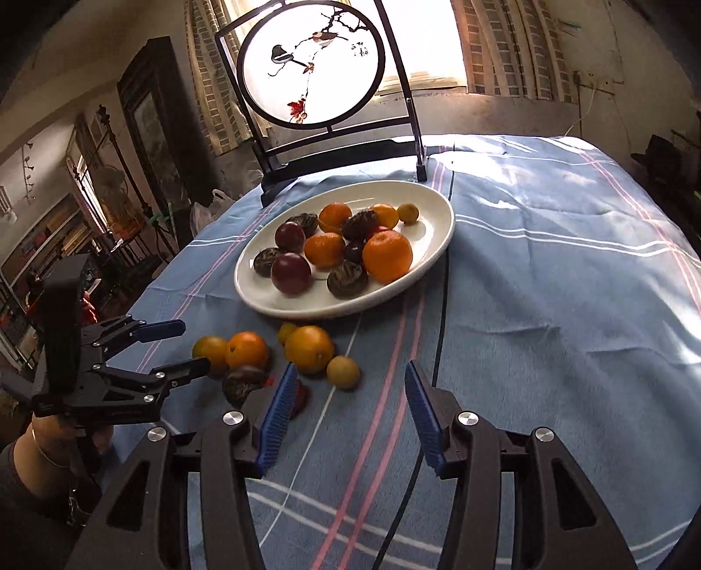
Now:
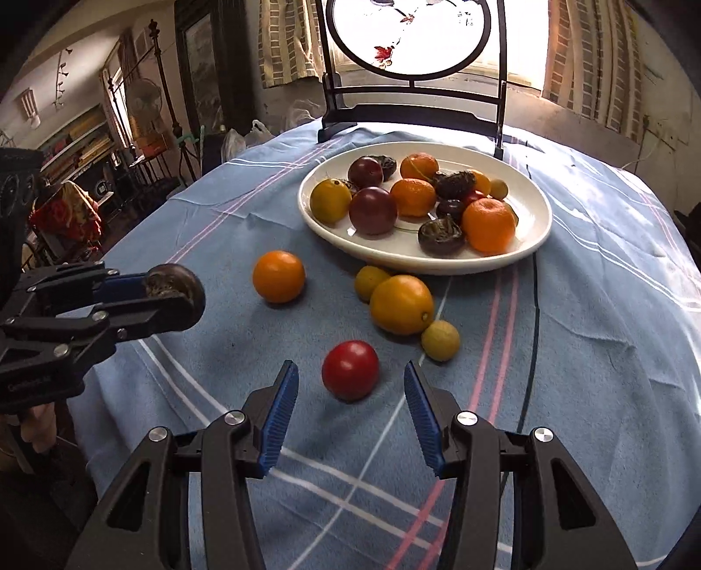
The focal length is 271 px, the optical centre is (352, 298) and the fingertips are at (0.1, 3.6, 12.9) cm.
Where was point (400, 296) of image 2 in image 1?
[300, 346]
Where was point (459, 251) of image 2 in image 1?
[368, 286]
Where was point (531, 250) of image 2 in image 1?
[425, 267]
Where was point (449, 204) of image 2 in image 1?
[352, 247]
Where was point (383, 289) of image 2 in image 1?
[288, 343]
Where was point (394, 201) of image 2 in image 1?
[306, 260]
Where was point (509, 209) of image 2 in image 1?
[399, 236]
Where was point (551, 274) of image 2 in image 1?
[463, 280]
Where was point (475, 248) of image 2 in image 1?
[378, 280]
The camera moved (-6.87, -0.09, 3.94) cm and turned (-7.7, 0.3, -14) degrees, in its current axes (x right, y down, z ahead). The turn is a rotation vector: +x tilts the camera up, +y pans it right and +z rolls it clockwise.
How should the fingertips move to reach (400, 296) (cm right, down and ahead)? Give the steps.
Same point in image 1: (300, 346)
Lens distortion: small
Without the rotation = (300, 346) rotated by (7.7, -0.3, 14) degrees = (294, 296)
Shift in x = 294 − 400 = -106 px
Pixels from centre = 294 − 352 = -58 px
Depth = (focal length × move right − pixels from centre × move ahead) ÷ shift = (271 × (-6.87) − (-58) × 3.94) ÷ (-106) = (-1861.77 − (-228.52)) ÷ (-106) = -1633.25 ÷ (-106) = 15.4 cm
Right of the camera = (x − centre x) × depth ÷ focal length = (400 − 352) × 15.4 ÷ 271 = 2.7 cm
Down from the camera = (y − centre y) × depth ÷ focal length = (296 − 298) × 15.4 ÷ 271 = -0.1 cm
From the fingertips = (right, down, depth) − fingertips = (2.7, -0.1, 15.4) − (0.1, 3.6, 12.9) = (2.6, -3.7, 2.5) cm
Between the fingers? no
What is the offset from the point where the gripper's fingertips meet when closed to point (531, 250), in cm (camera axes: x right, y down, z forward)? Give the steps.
Same point in image 1: (425, 267)
Lens distortion: too large to triangulate
Depth ≈ 16.1 cm
Right of the camera ≈ 12.8 cm
Down from the camera ≈ -3.5 cm
From the fingertips = (right, down, depth) − fingertips = (12.8, -3.5, 16.1) − (0.1, 3.6, 12.9) = (12.7, -7.1, 3.2) cm
Between the fingers? no
